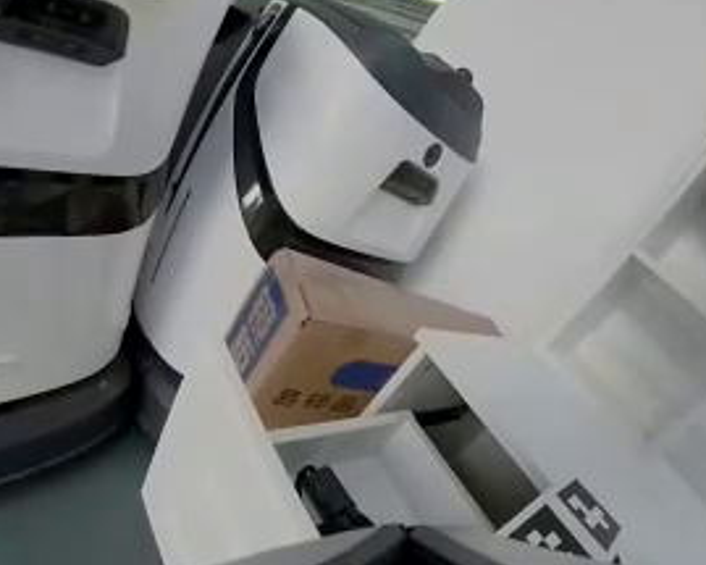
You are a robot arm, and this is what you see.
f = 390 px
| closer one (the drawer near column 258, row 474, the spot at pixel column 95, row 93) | The drawer near column 258, row 474. |
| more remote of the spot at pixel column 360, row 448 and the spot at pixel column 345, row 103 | The spot at pixel column 345, row 103. |
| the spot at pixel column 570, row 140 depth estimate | 96.4 cm. |
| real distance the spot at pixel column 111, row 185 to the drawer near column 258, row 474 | 53.5 cm. |
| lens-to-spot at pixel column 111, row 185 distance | 56.0 cm. |
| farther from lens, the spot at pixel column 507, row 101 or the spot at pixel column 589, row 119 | The spot at pixel column 507, row 101. |
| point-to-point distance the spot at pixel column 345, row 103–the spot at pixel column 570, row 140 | 66.5 cm. |
